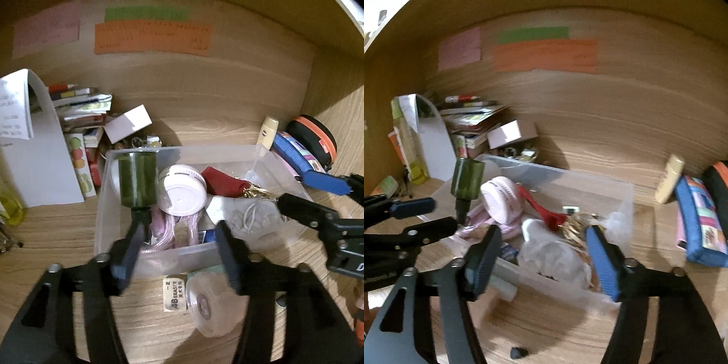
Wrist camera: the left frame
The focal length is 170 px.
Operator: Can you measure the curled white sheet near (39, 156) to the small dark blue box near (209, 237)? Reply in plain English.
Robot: Estimated: 25.1 centimetres.
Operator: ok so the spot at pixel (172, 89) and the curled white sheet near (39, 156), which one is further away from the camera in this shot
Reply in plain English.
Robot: The spot at pixel (172, 89) is the farther one.
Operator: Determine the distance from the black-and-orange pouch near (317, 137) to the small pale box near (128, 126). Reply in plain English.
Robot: Approximately 39.8 centimetres.
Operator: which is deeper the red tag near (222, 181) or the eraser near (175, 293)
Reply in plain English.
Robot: The red tag, by depth.
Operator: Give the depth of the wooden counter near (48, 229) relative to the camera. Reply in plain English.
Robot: The camera is 19.4 centimetres from the wooden counter near (48, 229).
